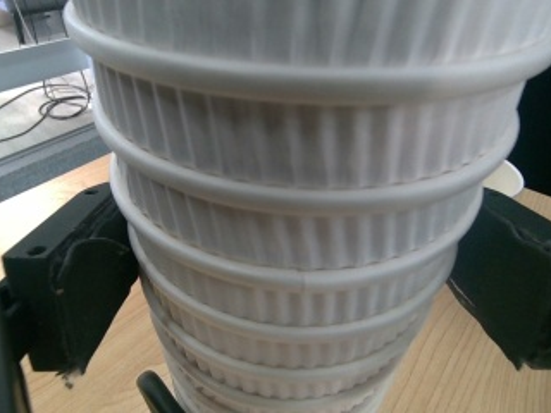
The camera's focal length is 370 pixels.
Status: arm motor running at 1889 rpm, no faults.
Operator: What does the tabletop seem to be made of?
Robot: Wood or wood-look laminate.
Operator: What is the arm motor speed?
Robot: 1889 rpm
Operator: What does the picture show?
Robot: A close-up of a pale, ribbed, cup-like object between two black gripper fingers, with a wood-grain tabletop below.
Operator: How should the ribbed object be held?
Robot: Gently, by its sides, without crushing it.
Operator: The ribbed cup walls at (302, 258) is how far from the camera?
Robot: 2.2 inches.
